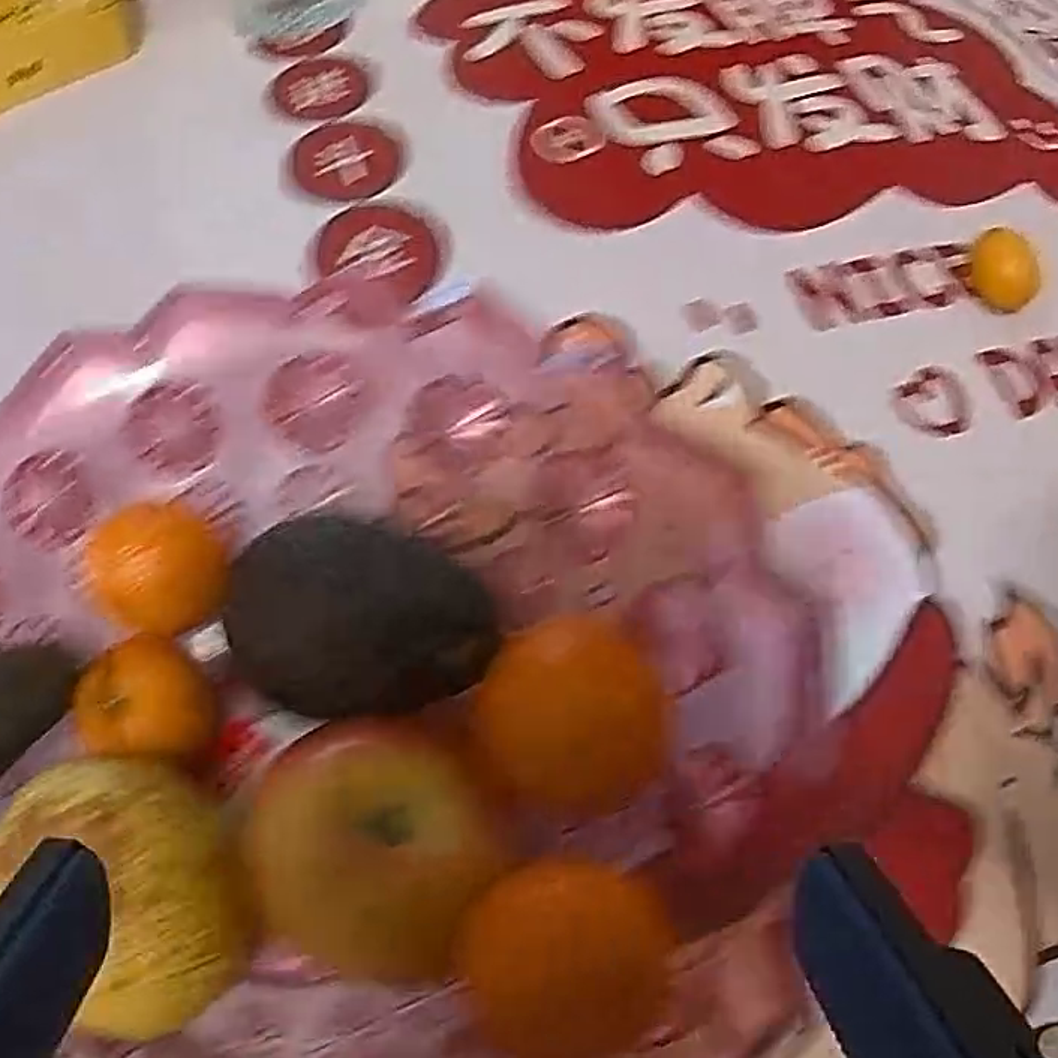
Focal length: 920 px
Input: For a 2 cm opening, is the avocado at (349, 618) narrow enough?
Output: no
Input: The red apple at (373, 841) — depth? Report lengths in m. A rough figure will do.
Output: Seen from the camera, the red apple at (373, 841) lies at a depth of 0.19 m.
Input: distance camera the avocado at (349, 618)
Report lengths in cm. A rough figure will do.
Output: The avocado at (349, 618) has a depth from the camera of 21 cm.
